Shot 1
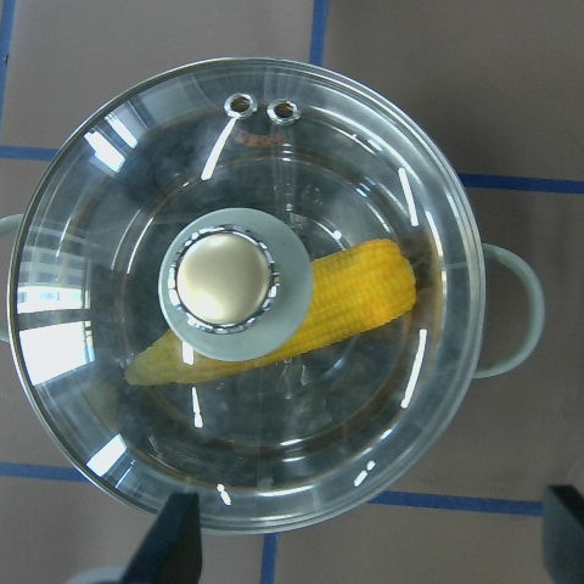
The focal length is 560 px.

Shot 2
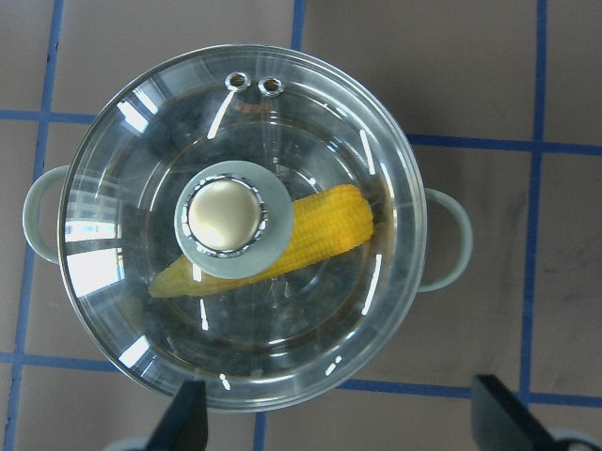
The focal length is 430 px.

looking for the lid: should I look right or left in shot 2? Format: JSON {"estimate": "left"}
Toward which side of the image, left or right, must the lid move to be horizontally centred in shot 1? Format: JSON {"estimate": "right"}
